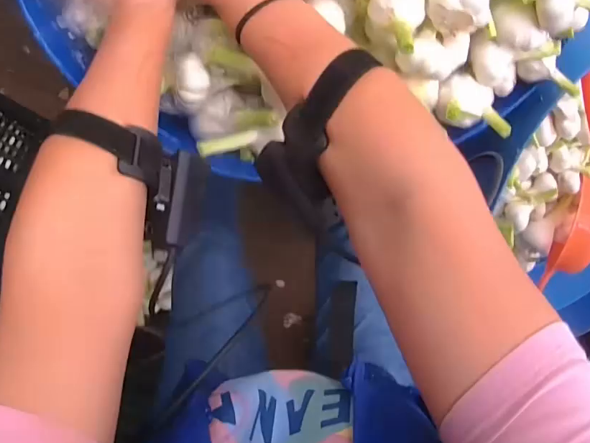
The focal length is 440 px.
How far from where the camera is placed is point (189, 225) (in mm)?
299

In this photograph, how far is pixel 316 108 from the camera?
9.74 inches

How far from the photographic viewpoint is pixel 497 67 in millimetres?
392

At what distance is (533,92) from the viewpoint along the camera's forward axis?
446 millimetres

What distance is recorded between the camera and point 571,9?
306mm

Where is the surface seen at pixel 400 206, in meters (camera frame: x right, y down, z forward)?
(0.054, -0.006, 0.220)

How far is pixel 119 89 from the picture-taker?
258 millimetres

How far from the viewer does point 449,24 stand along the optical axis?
335 millimetres

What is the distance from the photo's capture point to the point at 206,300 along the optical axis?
0.605 metres

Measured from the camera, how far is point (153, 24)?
0.292 metres
